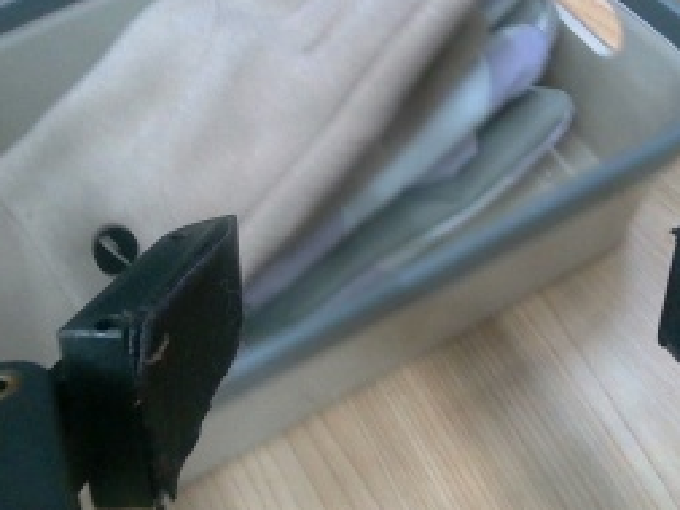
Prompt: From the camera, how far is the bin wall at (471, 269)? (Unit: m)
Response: 0.155 meters

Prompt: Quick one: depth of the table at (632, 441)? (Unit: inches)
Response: 7.8 inches

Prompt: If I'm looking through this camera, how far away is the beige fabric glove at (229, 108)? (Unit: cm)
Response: 16.7 centimeters

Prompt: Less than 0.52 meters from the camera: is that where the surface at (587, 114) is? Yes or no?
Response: yes

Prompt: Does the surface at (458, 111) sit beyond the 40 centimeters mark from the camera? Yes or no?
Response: no

